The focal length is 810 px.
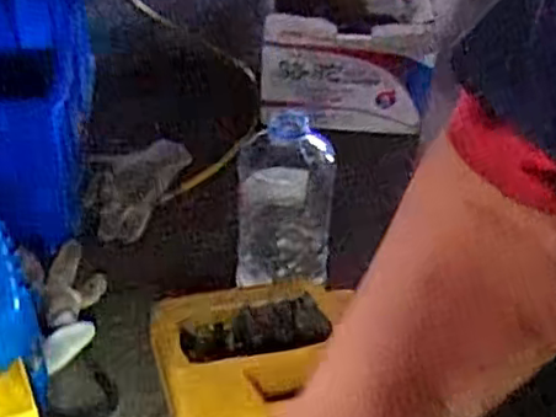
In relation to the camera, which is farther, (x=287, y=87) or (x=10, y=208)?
(x=287, y=87)

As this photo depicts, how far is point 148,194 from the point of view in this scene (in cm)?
105.3

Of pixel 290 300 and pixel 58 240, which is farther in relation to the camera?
pixel 58 240

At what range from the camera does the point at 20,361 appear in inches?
27.36

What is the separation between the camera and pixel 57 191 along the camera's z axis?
99.3 cm

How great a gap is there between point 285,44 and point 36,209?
16.21 inches

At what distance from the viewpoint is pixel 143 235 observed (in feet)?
3.536

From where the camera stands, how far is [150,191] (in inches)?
41.46

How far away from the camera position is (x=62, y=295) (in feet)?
3.067

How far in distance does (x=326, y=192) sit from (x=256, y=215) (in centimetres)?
8.3

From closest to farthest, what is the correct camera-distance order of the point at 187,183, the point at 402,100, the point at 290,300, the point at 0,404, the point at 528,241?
the point at 528,241 → the point at 0,404 → the point at 290,300 → the point at 187,183 → the point at 402,100

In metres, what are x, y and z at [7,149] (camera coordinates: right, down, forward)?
(-0.315, -0.069, 0.945)

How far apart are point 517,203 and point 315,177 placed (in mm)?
559

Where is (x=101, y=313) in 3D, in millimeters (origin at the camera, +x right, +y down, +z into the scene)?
(-205, 121, 945)

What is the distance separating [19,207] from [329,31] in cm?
49.8

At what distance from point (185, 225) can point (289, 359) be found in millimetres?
351

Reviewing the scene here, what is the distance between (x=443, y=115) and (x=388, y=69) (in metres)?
0.134

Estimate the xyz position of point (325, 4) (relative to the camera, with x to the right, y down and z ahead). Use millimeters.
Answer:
(69, -298, 1165)

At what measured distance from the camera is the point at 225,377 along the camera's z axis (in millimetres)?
781

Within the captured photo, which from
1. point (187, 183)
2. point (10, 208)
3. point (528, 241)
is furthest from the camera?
point (187, 183)

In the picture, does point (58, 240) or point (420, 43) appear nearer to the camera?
point (58, 240)

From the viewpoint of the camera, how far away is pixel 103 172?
3.358ft

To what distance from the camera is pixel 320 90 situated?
3.879 feet
